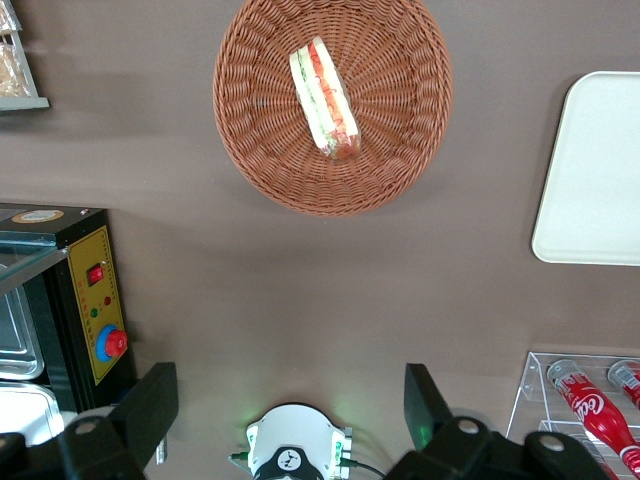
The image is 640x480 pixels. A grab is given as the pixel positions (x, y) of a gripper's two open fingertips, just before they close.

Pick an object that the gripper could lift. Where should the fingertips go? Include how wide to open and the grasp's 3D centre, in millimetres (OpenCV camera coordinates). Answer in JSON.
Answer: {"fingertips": [[293, 116], [354, 79]], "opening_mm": 83, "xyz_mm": [0, -174, 458]}

